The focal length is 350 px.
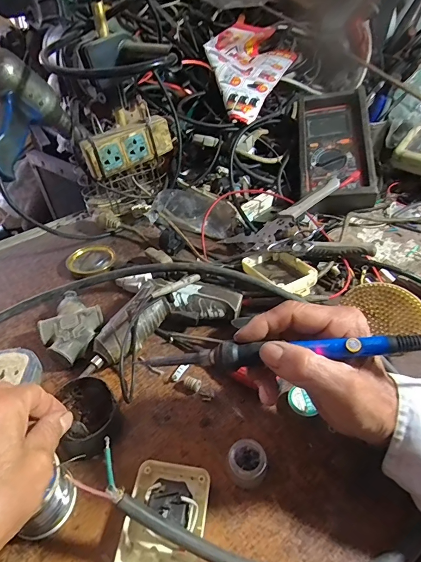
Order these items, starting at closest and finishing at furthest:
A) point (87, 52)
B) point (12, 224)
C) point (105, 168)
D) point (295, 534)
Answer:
point (295, 534) < point (87, 52) < point (105, 168) < point (12, 224)

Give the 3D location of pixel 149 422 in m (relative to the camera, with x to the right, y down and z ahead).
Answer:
(-0.059, 0.137, 0.340)

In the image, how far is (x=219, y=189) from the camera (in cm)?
57.1

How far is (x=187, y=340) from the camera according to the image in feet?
1.315

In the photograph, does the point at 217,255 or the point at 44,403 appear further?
the point at 217,255

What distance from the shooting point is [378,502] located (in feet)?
0.942

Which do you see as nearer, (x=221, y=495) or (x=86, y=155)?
(x=221, y=495)

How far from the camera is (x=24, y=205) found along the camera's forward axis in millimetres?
1675

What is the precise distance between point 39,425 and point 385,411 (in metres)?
0.244

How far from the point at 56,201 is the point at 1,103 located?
694 millimetres

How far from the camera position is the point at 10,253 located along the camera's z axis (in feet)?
1.774

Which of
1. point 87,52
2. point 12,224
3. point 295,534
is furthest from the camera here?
point 12,224

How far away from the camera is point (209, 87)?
65.4 cm

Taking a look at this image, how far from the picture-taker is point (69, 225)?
605 mm

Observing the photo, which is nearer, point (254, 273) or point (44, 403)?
point (44, 403)

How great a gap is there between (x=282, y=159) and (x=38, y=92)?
36.7 cm

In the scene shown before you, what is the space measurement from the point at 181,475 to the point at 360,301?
266 millimetres

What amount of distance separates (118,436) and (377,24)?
89.6 cm

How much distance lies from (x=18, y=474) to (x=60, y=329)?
0.196 meters

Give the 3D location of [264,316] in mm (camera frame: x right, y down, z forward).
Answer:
(39, 26, 256)

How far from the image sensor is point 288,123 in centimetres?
64.5

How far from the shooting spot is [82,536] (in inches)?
10.69

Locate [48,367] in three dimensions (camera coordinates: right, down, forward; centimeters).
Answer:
(-17.7, 9.5, 38.5)
